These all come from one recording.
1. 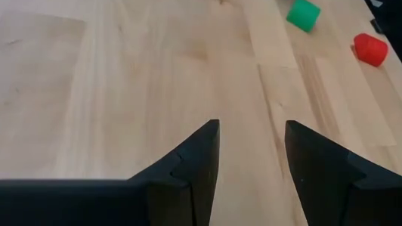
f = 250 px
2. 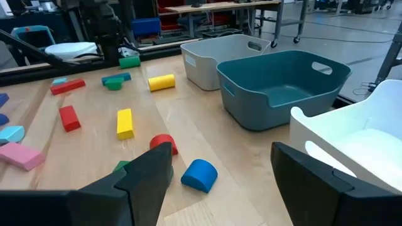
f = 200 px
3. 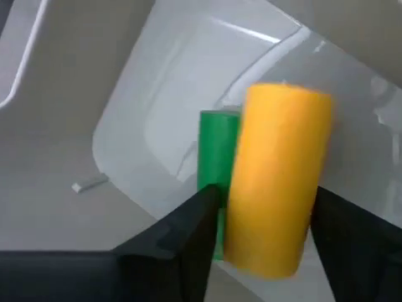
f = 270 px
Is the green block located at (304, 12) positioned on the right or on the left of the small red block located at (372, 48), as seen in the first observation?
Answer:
left
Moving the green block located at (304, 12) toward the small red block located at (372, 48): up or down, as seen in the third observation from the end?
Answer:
down
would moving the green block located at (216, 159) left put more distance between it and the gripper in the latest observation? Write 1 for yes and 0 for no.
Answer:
1
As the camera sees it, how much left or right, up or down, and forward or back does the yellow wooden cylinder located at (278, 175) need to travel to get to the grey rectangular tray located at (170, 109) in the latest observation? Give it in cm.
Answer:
left by 4.6, up by 2.9 and forward by 4.7
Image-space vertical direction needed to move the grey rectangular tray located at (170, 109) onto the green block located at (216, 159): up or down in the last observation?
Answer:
down
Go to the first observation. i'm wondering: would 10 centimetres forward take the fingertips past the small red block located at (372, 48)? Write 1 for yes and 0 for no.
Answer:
0
